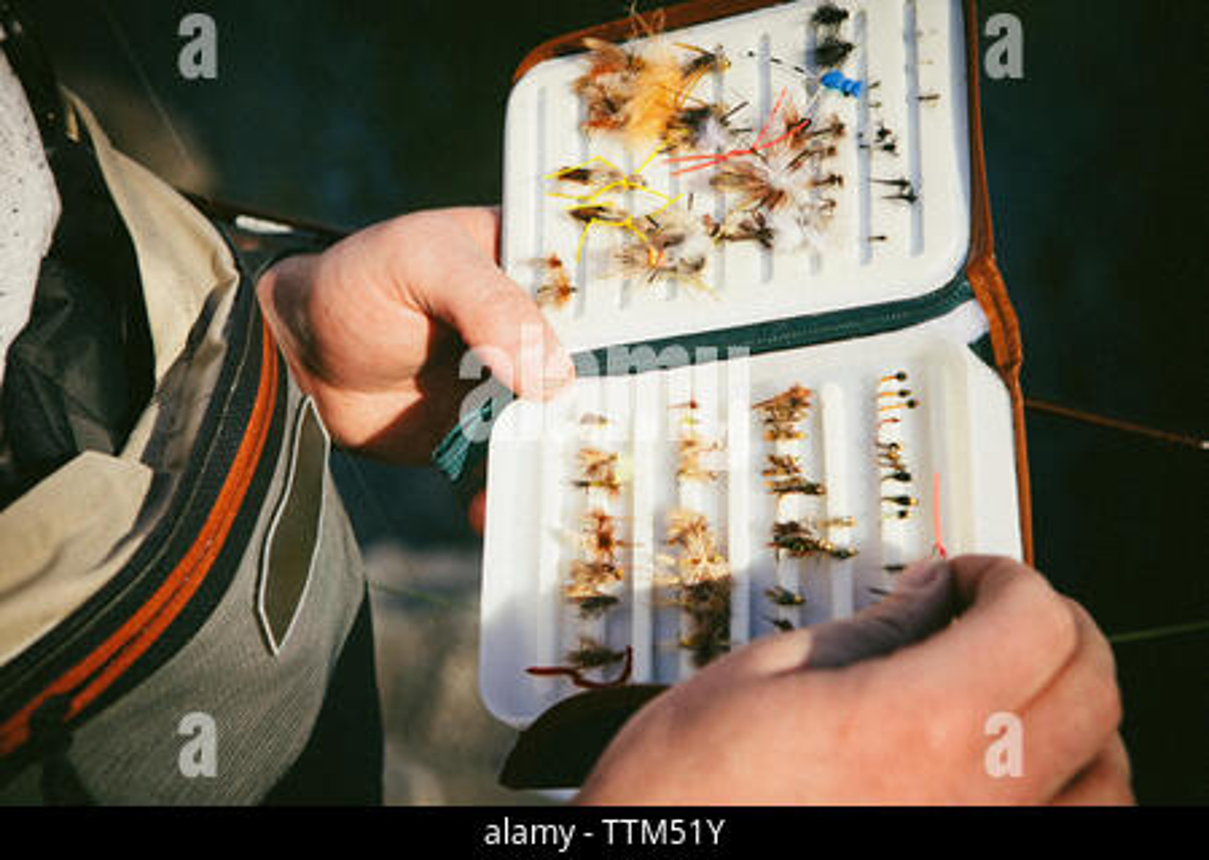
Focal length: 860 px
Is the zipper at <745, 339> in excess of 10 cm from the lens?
yes

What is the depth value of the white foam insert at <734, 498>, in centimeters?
The white foam insert at <734, 498> sits about 24.8 cm away.

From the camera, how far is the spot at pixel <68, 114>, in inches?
About 9.4 in.

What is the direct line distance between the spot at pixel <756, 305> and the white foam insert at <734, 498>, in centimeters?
~5.6 cm

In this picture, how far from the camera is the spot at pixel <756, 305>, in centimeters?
24.9 cm or so.

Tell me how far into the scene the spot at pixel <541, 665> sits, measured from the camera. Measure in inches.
Maybe 10.1 in.

